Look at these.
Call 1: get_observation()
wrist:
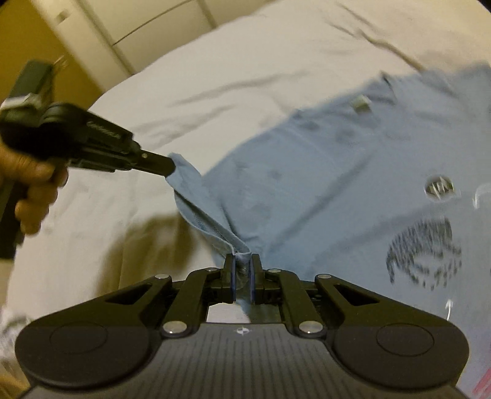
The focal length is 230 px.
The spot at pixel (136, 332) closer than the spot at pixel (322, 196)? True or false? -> true
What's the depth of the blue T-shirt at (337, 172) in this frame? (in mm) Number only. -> 239
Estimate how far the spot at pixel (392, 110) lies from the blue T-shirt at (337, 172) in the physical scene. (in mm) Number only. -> 147
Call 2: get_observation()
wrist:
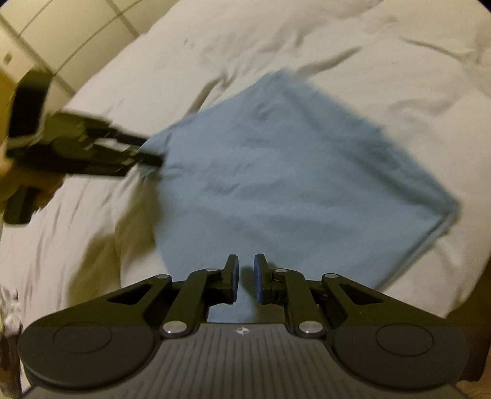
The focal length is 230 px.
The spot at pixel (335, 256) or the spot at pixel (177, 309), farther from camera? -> spot at pixel (335, 256)
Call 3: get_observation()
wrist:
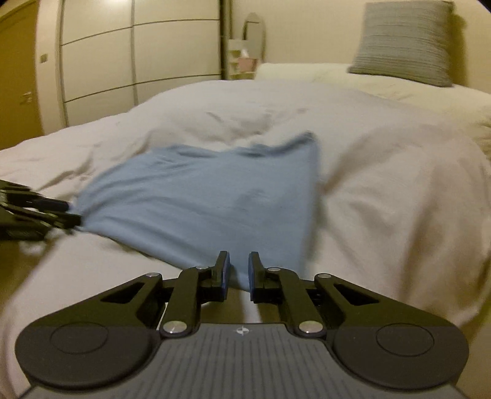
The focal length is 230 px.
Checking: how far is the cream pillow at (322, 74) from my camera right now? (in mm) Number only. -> 854
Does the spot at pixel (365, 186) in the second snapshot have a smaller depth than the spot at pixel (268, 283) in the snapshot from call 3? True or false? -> false
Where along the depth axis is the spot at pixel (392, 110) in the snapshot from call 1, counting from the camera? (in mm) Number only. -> 252
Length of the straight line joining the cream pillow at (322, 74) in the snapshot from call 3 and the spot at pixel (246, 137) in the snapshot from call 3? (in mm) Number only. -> 727
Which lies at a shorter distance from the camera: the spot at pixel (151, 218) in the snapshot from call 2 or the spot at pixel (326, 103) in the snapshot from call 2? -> spot at pixel (326, 103) in the snapshot from call 2
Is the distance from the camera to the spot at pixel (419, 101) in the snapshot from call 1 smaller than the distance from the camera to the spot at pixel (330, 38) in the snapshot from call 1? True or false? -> true
